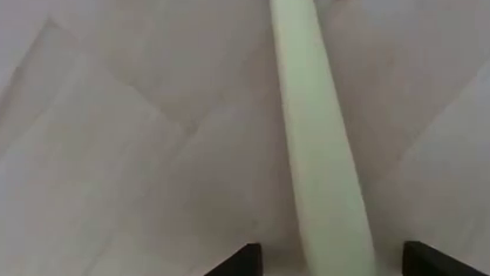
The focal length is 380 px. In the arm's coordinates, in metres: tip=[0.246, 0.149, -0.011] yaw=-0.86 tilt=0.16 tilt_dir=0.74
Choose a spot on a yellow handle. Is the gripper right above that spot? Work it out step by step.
Yellow handle: at (334, 229)
Spot straight below the gripper: (329, 255)
Gap right in the picture: about 0.000 m
Gap up in the picture: about 0.013 m
Picture right, in the arm's axes = (cos(yaw), sin(yaw)) = (cos(-0.86), sin(-0.86)) = (0.652, -0.758)
Picture up, in the arm's axes = (-sin(yaw), cos(yaw)) = (0.758, 0.652)
Move = gap right * picture right + gap up * picture up = 0.000 * (0.652, -0.758) + 0.013 * (0.758, 0.652) = (0.010, 0.008) m
Goal = tip + move = (0.246, 0.149) + (0.010, 0.008) = (0.256, 0.157) m
Length of the move = sqrt(0.010^2 + 0.008^2) = 0.013 m
Lined up (within 0.02 m)? 0.013 < 0.02, so yes
